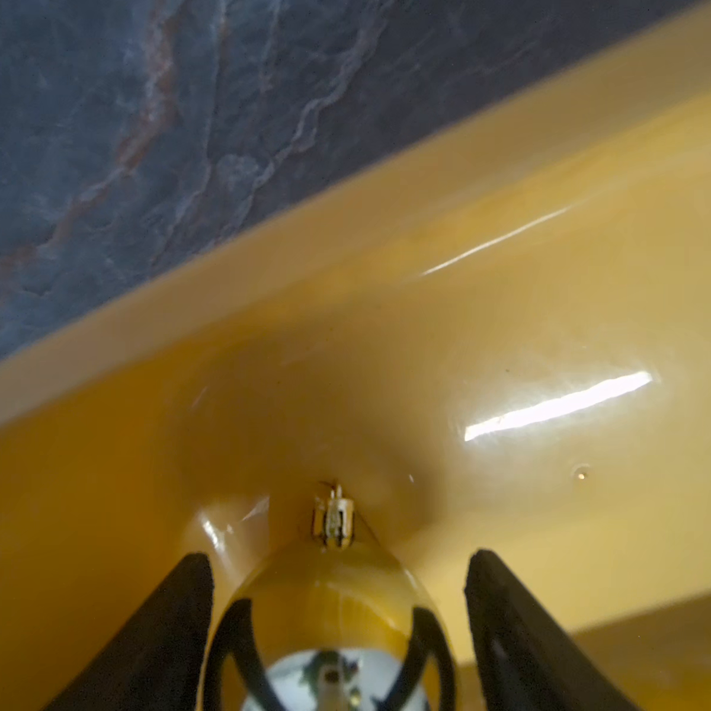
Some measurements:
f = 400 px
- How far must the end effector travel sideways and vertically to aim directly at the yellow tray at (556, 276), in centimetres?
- Right by 5.5 cm; up by 5.9 cm.
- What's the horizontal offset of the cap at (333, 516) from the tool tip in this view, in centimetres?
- Right by 0.1 cm.
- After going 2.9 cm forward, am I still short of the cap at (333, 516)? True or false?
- False.
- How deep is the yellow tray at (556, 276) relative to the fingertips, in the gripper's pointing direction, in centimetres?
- 3.2 cm.
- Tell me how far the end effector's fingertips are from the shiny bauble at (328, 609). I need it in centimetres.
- 2.4 cm.
